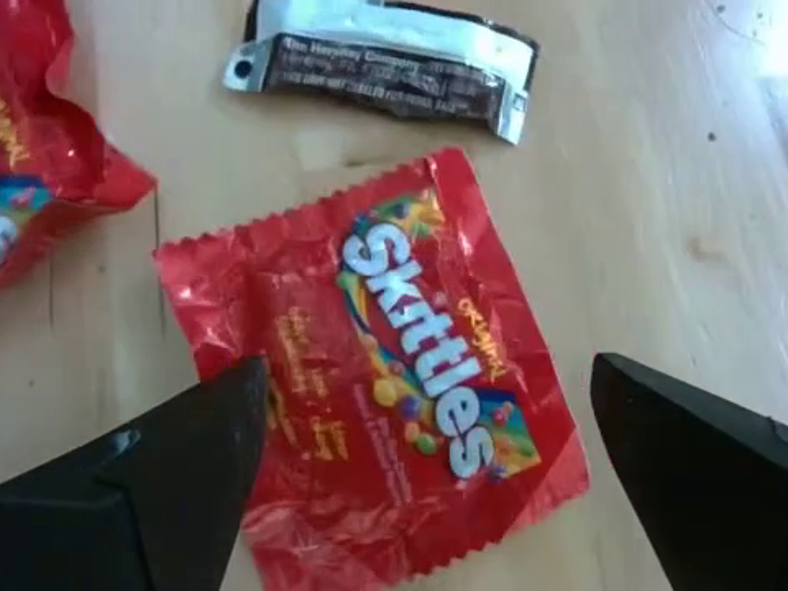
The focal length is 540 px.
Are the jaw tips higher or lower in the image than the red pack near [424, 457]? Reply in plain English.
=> In the image, the jaw tips appear higher than the red pack near [424, 457].
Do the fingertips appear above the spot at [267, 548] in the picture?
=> Yes.
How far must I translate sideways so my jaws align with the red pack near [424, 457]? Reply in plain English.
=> The sideways correction needed to align the end effector with the red pack near [424, 457] is 0.4cm to the left.
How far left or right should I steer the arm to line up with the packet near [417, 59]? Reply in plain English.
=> The horizontal offset in the image from the tool tip to the packet near [417, 59] is 0.5cm to the left.
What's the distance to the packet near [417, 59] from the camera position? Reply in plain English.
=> The distance between the camera and the packet near [417, 59] comes out to 12.8cm.
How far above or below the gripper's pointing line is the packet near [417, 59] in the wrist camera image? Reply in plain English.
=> In the wrist camera image, the vertical offset of the packet near [417, 59] from the gripper's pointing line is 6.3cm up.
